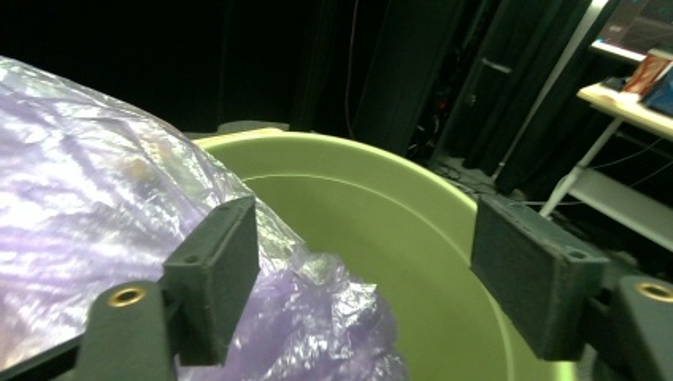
(1) Distance to the spot at pixel (167,105) exceeds distance to the spot at pixel (549,308) by how much?
Solution: 49.9 inches
(2) Work out how far the spot at pixel (167,105) is from the spot at pixel (511,345).
Solution: 56.6 inches
(3) How far does the camera sit from the spot at pixel (511,345)?
Solution: 7.1 inches
